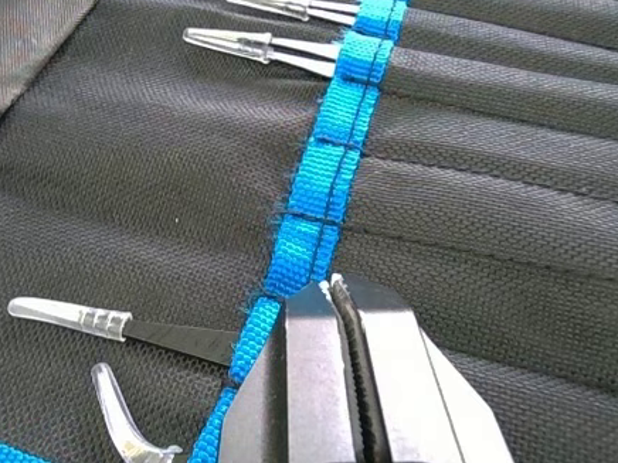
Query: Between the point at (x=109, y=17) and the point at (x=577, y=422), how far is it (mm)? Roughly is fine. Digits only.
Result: 140
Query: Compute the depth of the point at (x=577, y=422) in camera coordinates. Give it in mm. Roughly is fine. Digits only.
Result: 93
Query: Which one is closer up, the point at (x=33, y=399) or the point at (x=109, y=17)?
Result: point at (x=33, y=399)
